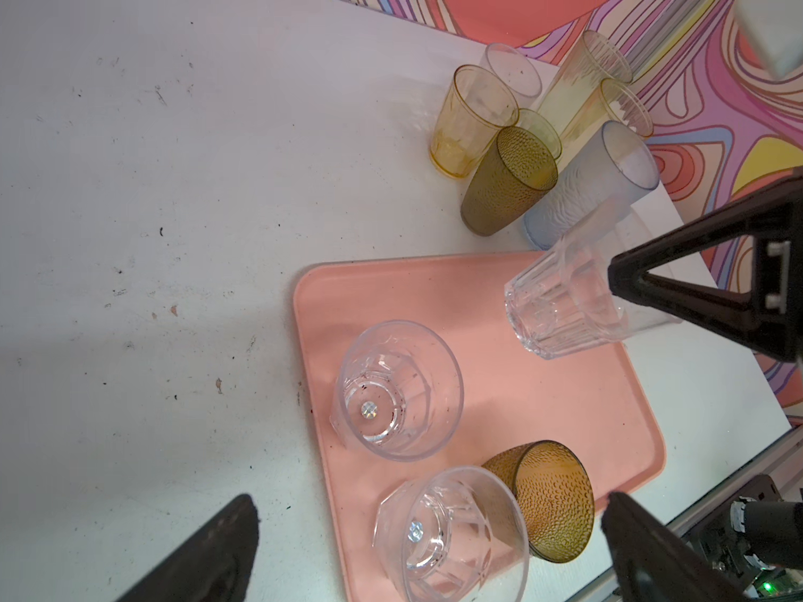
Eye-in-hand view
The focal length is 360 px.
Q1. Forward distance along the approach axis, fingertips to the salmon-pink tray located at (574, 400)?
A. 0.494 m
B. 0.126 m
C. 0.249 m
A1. C

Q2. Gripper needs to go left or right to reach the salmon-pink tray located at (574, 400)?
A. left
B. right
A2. B

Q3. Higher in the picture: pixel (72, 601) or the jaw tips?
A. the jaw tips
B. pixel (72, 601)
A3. A

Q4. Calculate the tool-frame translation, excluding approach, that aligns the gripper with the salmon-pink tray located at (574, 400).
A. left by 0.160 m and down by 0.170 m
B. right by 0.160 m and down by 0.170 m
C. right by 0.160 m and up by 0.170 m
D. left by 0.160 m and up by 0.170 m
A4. B

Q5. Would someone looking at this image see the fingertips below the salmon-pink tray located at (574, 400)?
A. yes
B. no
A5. A

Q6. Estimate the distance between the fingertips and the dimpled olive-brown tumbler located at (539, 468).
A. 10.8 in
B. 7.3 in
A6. B

